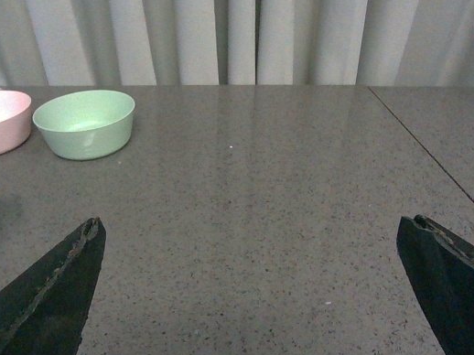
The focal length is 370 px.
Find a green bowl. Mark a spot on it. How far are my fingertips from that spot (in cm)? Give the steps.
Where the fingertips would meet: pixel (240, 225), depth: about 10.0 cm
Green bowl: pixel (86, 138), depth: about 39.2 cm
Forward = object depth - fingertip depth = 39.2 - 10.0 = 29.2 cm
Right of the fingertips: about -14.3 cm
Down from the fingertips: about -2.8 cm
Straight-line distance = sqrt(forward^2 + right^2 + down^2) = sqrt(29.2^2 + (-14.3)^2 + (-2.8)^2) = 32.6 cm
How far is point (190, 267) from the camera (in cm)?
28.2
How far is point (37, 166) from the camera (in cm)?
40.7
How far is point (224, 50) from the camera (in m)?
0.62
